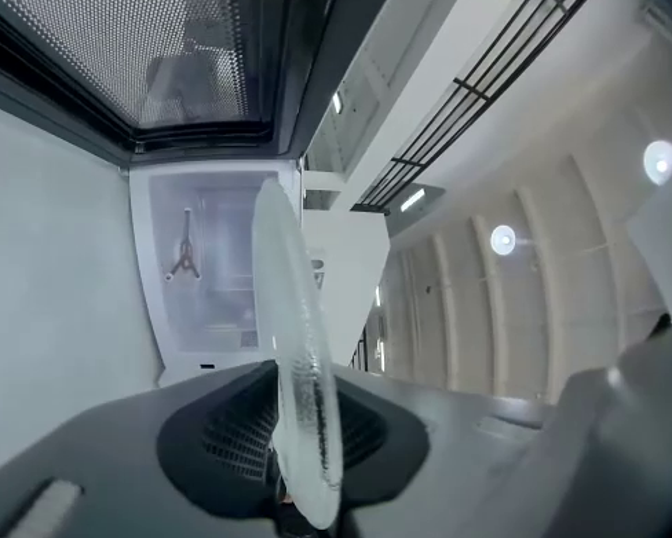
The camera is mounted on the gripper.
Question: I need the depth offset of the surface at column 344, row 273 relative to the surface at column 141, row 235, please. (in centimetres) Roughly is fine. Digits only.
Answer: 298

Question: How long would a straight line from the surface at column 353, row 302 to the surface at column 179, row 149 be, in centimetres? Roughly is fine. Digits only.
Answer: 318

Question: Determine whether the surface at column 318, row 120 is located at a distance greater than 7 cm from the camera.
Answer: Yes

Question: Which is further into the scene, the surface at column 163, row 209 or the surface at column 353, row 302?
Answer: surface at column 353, row 302

Question: Is the surface at column 368, row 179 more than 100 cm from where the picture was taken?
Answer: Yes

Question: How long would a straight line from the surface at column 141, row 235 to the surface at column 344, row 273 be, in centimetres? Roughly is fine. Digits only.
Answer: 301

